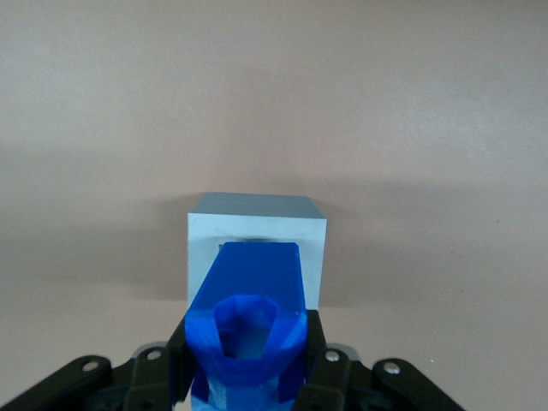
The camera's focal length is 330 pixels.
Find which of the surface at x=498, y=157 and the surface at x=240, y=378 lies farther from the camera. the surface at x=498, y=157
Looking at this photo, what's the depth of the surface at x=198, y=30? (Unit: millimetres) ~261 mm
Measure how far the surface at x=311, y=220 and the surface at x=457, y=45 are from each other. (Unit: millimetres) ~209 mm
